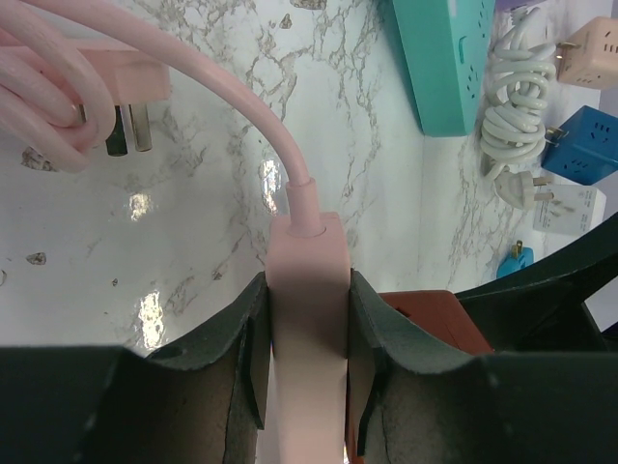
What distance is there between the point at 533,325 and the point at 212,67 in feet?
0.669

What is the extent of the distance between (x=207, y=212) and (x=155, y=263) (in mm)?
31

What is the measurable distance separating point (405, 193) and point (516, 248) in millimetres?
218

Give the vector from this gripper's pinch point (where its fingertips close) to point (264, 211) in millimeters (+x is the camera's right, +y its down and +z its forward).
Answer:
(-24, -30, 43)

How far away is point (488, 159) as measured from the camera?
35.7cm

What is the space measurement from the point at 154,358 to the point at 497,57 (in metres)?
0.362

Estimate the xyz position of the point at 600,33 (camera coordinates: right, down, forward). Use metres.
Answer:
(0.308, -0.216, 0.405)

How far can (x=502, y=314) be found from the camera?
203 mm

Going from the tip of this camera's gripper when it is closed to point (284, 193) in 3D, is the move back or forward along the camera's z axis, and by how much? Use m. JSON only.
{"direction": "forward", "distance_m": 0.051}

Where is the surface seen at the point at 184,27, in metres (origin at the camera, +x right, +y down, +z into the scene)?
(-0.053, -0.084, 0.153)

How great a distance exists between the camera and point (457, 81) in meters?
0.229

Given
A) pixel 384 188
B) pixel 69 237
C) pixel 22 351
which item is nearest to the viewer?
pixel 22 351

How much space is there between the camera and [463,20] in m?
0.220

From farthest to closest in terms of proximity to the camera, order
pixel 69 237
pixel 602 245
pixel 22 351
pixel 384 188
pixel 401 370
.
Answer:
pixel 384 188 → pixel 602 245 → pixel 69 237 → pixel 401 370 → pixel 22 351

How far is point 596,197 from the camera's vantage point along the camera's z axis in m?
0.429

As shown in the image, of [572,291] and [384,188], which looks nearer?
[572,291]

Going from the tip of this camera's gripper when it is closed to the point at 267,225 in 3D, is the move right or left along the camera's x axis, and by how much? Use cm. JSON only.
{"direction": "left", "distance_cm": 2.2}

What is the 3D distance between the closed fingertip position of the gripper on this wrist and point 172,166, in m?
0.075

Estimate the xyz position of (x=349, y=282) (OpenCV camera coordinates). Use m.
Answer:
(0.011, 0.016, 0.122)

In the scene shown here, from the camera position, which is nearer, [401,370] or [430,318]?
[401,370]

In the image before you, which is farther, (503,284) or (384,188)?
(384,188)

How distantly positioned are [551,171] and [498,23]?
20.7 cm

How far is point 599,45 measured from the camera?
15.93 inches

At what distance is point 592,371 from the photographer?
0.033 metres

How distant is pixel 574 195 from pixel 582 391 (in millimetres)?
499

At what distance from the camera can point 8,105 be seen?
0.095 metres

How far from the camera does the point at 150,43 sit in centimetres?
8.9
